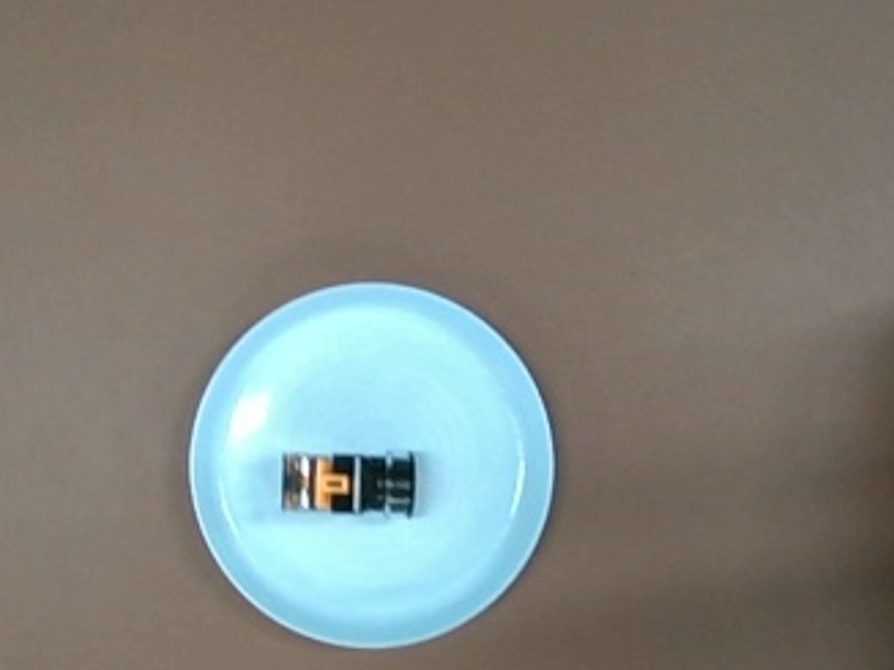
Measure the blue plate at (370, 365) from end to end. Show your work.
Real size ≈ 18.8 cm
Endpoints: (190, 466), (553, 466)
Size in the image = 553 − 190 = 363 px
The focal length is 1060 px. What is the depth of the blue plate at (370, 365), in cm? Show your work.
Depth = focal length × real size ÷ size in the image = 1060 × 18.8 ÷ 363 = 54.9 cm
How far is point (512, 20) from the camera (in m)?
0.554
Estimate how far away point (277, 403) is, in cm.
55.0
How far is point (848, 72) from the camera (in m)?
0.562
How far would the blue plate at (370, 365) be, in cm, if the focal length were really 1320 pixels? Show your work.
Depth = focal length × real size ÷ size in the image = 1320 × 18.8 ÷ 363 = 68.4 cm
